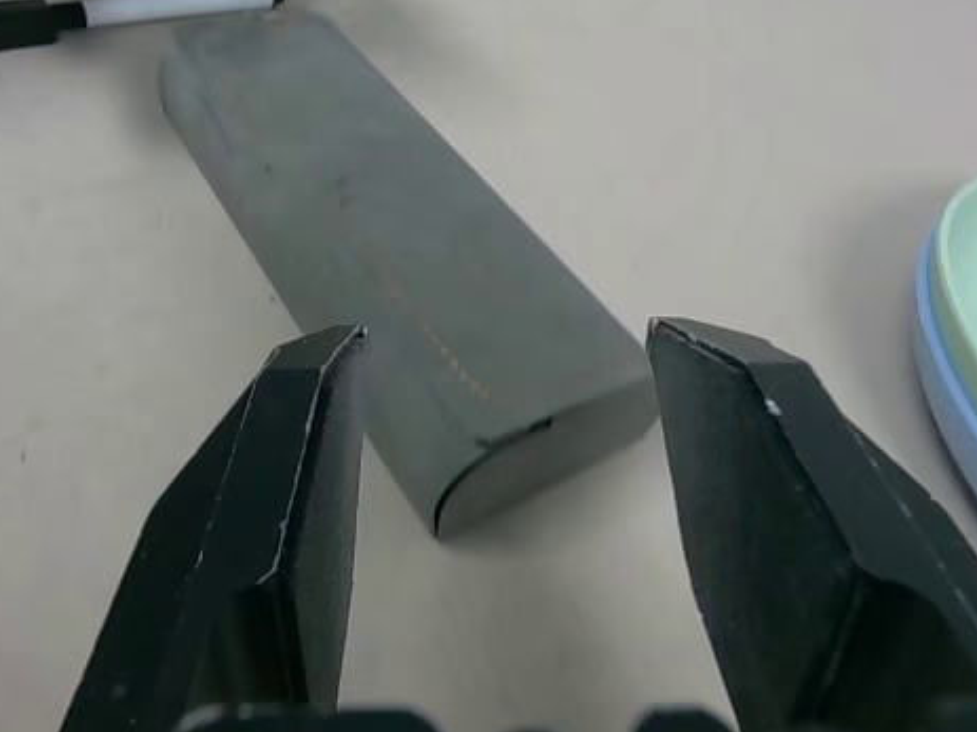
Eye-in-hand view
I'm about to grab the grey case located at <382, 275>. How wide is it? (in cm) Approximately 5.8 centimetres
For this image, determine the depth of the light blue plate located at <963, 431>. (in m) Approximately 0.172 metres
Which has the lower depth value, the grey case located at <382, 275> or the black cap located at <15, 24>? The grey case
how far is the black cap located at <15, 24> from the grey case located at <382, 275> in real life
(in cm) Approximately 15.7 centimetres
